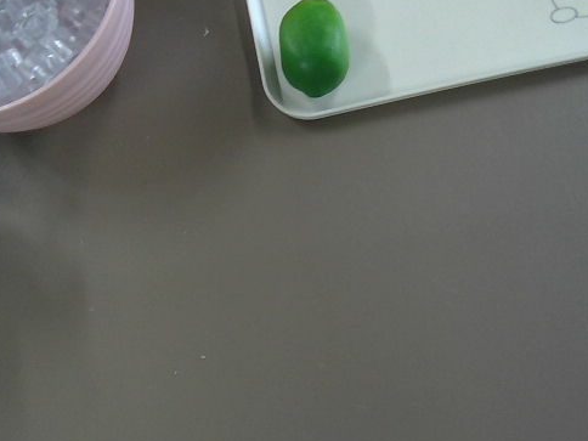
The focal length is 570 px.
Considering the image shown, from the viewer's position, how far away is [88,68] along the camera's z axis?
1.173ft

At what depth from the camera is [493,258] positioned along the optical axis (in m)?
0.391

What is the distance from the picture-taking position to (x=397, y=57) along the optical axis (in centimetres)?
43.0

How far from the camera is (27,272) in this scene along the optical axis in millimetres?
421

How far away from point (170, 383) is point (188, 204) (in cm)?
13.0

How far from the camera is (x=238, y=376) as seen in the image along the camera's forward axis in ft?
1.275

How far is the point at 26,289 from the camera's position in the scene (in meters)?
0.417

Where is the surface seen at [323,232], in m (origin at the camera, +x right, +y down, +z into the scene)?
(0.021, 0.009, 0.407)

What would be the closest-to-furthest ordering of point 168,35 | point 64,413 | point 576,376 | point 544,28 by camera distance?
point 576,376, point 64,413, point 544,28, point 168,35

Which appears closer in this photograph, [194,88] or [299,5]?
[299,5]

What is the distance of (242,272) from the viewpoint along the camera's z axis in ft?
1.330

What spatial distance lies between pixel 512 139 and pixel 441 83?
0.212 ft

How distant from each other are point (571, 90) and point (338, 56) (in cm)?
17.1

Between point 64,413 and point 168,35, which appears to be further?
point 168,35

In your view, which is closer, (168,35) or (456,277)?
(456,277)

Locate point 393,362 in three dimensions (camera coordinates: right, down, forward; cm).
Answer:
(6.7, 9.7, 38.1)

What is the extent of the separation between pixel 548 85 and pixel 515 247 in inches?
4.82

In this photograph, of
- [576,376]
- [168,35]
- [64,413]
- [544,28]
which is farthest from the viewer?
[168,35]

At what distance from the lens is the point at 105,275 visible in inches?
16.32

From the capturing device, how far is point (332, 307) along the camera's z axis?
0.394 m

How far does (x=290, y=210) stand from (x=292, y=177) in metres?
0.025

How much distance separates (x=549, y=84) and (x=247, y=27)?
0.230 m

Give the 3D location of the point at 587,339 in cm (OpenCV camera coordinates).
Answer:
(19.4, 7.9, 37.3)
